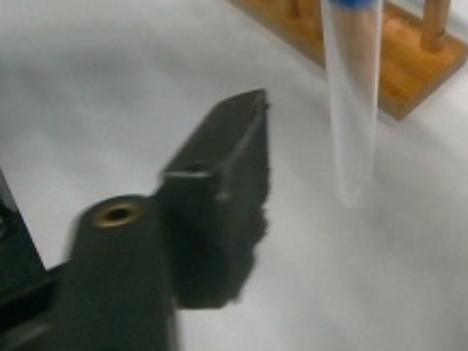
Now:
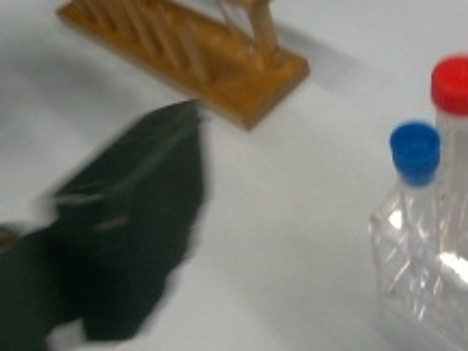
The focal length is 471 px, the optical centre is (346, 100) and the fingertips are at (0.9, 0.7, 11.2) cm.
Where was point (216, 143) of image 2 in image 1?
[362, 127]
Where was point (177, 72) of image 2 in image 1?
[314, 38]
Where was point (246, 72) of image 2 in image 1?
[400, 51]
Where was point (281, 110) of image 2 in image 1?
[436, 100]
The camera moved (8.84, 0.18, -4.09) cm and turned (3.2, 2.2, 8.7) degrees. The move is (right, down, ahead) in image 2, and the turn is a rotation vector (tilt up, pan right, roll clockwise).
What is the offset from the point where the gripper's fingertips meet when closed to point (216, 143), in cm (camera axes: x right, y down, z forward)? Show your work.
In image 1: (362, 127)
Lens distortion: small
Without the rotation = (362, 127) rotated by (-3.2, -2.2, -8.7) degrees = (350, 152)
Disparity in x = 350 - 216 = 134 px
Pixels from centre = 350 - 346 = 4 px
Depth = (focal length · move right - pixels from centre · move ahead) / disparity = (471 · 8.84 - 4 · (-4.09)) / 134 = (4163.64 - (-16.36)) / 134 = 4180 / 134 = 31.2 cm
Right of the camera = (x - centre x) · depth / focal length = (216 - 346) · 31.2 / 471 = -8.6 cm
Down from the camera = (y - centre y) · depth / focal length = (143 - 100) · 31.2 / 471 = 2.8 cm
From the fingertips = (right, down, depth) - fingertips = (-8.6, 2.8, 31.2) - (0.9, 0.7, 11.2) = (-9.5, 2.1, 20.0) cm
Between the fingers? no
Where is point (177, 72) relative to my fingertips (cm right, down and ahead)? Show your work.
In image 1: (314, 38)
Lens distortion: small
Without the rotation = (314, 38) rotated by (-3.2, -2.2, -8.7) degrees = (289, 71)
Disparity in x = 289 - 177 = 112 px
Pixels from centre = 289 - 346 = -57 px
Depth = (focal length · move right - pixels from centre · move ahead) / disparity = (471 · 8.84 - (-57) · (-4.09)) / 112 = (4163.64 - 233.13) / 112 = 3930.51 / 112 = 35.1 cm
Right of the camera = (x - centre x) · depth / focal length = (177 - 346) · 35.1 / 471 = -12.6 cm
Down from the camera = (y - centre y) · depth / focal length = (72 - 100) · 35.1 / 471 = -2.1 cm
From the fingertips = (right, down, depth) - fingertips = (-12.6, -2.1, 35.1) - (0.9, 0.7, 11.2) = (-13.5, -2.8, 23.9) cm
Between the fingers? no
